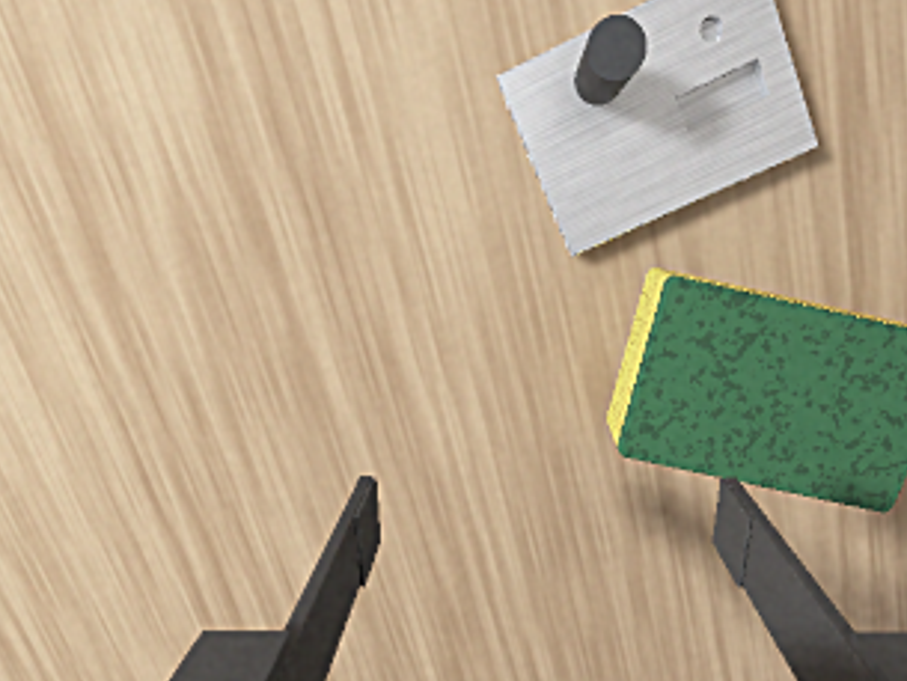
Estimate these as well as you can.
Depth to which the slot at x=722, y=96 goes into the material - 0.2 inches
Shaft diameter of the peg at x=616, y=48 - 0.6 inches
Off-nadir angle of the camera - 15 degrees
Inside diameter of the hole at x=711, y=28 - 0.3 inches
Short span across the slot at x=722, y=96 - 0.5 inches
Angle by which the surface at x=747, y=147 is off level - 0 degrees
